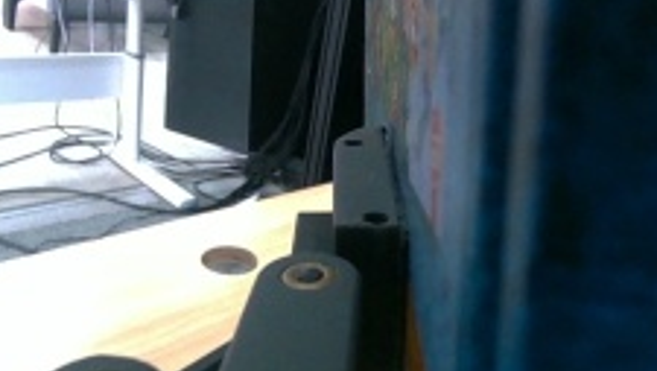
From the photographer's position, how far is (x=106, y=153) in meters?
2.25

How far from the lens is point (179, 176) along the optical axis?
2189 millimetres

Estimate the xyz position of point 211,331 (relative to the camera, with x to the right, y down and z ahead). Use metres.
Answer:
(-0.084, 0.107, 0.470)

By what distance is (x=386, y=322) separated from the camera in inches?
3.80

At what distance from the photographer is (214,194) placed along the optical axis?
83.09 inches

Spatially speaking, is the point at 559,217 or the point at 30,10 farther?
the point at 30,10

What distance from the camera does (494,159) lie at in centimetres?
4.8

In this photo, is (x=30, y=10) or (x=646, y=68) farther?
(x=30, y=10)

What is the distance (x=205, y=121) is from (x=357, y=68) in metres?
0.67

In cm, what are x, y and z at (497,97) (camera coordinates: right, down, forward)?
(1.3, -0.7, 4.7)

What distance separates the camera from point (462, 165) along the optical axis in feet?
0.18

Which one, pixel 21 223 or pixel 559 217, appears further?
pixel 21 223

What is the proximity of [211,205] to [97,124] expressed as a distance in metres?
0.74

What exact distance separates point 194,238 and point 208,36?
1.58 m

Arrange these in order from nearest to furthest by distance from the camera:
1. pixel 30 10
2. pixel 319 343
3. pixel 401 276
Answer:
pixel 319 343, pixel 401 276, pixel 30 10

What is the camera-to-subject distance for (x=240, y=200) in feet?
6.94

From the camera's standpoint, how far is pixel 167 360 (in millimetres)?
435

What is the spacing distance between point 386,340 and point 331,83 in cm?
165.1

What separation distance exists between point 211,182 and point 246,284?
1685mm

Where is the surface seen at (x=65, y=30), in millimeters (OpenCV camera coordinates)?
(-994, -589, 2485)

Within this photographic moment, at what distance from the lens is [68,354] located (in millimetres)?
427

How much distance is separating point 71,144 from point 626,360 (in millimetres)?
2421

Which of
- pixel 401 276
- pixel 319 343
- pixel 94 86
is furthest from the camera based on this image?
pixel 94 86
